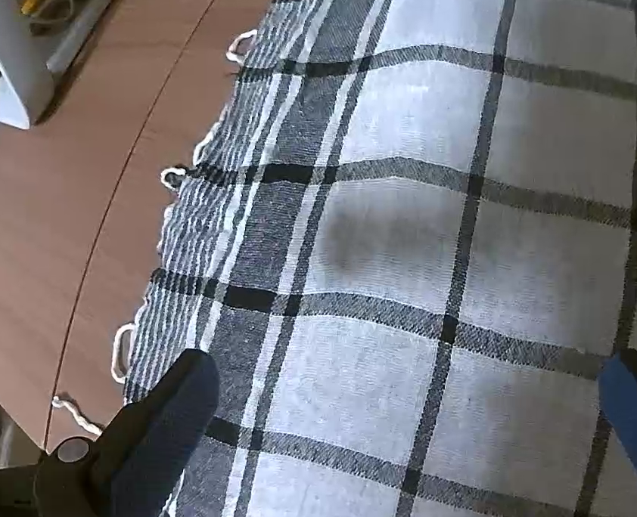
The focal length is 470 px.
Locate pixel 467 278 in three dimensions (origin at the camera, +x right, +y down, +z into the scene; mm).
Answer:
(50, 7, 152)

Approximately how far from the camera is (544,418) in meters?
0.13

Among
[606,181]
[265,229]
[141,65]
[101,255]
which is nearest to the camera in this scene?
[606,181]

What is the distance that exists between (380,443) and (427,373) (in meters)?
0.03

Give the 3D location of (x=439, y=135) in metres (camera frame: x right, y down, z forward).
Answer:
(0.045, -0.047, 0.168)

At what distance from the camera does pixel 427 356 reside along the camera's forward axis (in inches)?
5.96

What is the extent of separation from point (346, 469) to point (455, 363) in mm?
54

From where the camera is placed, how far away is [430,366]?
15.0 centimetres

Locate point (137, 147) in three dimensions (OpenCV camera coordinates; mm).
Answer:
(-102, -58, 238)

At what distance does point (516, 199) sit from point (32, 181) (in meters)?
0.30

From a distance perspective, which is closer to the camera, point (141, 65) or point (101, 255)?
point (101, 255)

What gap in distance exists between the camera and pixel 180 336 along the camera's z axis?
192mm

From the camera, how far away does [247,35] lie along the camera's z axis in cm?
22.7

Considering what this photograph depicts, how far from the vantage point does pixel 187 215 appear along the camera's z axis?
0.21 m

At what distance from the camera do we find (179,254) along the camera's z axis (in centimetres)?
20.2

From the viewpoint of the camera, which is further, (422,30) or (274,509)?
(422,30)

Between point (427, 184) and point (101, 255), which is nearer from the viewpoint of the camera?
point (427, 184)

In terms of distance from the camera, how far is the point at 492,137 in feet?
0.53

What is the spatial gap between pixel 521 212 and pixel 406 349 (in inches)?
2.46

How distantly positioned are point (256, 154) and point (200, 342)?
3.24 inches

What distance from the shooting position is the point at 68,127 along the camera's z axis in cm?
27.6

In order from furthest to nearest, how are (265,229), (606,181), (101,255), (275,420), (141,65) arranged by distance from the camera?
(141,65)
(101,255)
(265,229)
(275,420)
(606,181)

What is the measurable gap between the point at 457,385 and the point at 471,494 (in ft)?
0.13
